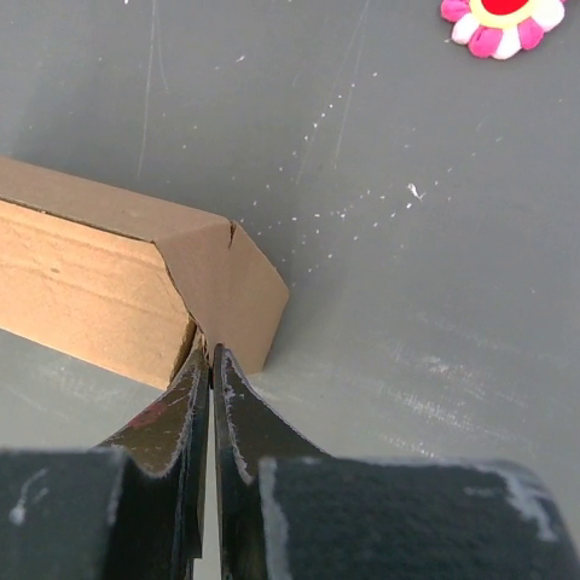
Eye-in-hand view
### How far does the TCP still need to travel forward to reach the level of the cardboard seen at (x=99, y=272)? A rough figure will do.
About 3 cm

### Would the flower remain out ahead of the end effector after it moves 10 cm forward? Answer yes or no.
Yes

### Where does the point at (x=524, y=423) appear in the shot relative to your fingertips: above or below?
Below

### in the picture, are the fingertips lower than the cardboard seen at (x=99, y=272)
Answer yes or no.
Yes

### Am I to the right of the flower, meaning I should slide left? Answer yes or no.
No

